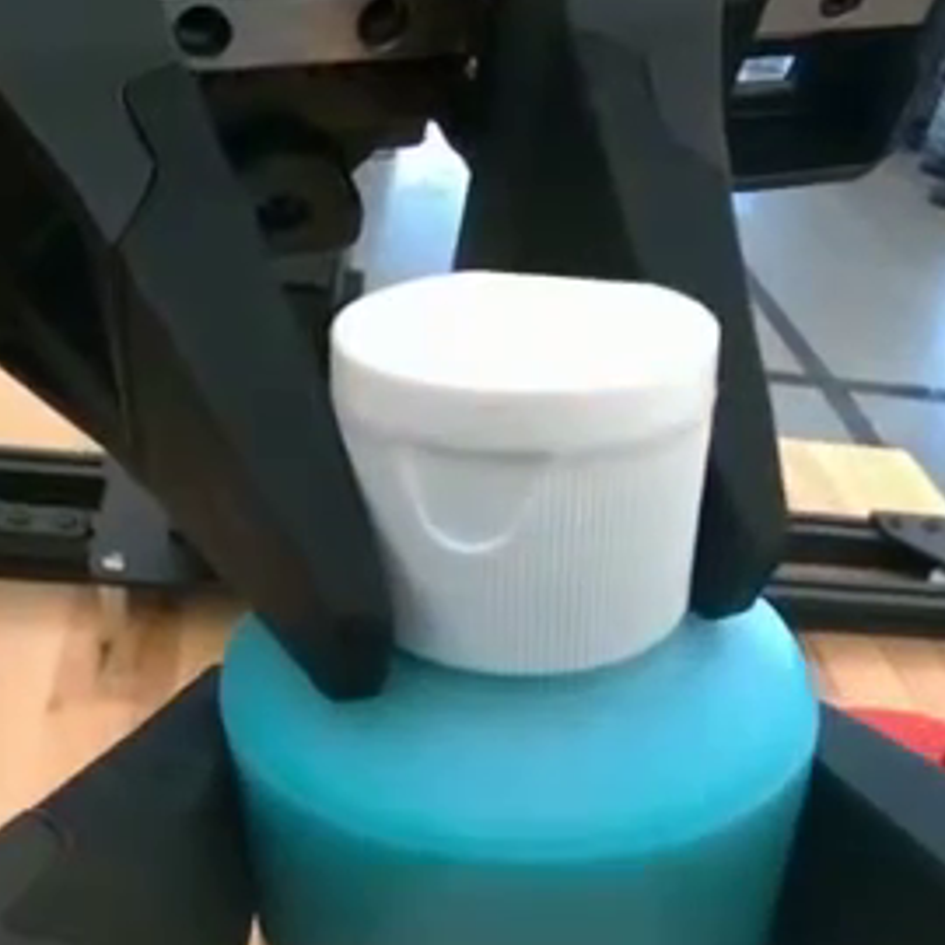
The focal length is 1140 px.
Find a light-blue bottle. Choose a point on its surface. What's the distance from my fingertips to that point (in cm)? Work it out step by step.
Where the fingertips would meet: pixel (521, 796), depth ~ 10.9 cm
Light-blue bottle: pixel (526, 813), depth ~ 7.4 cm
Ahead = object depth - fingertip depth = 7.4 - 10.9 = -3.5 cm
Right of the fingertips ~ -0.3 cm
Down from the fingertips ~ -0.5 cm
Straight-line distance = sqrt(ahead**2 + right**2 + down**2) = sqrt((-3.5)**2 + (-0.3)**2 + (-0.5)**2) = 3.5 cm
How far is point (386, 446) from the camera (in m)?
0.076
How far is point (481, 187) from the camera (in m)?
0.134
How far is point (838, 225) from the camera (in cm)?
378.8
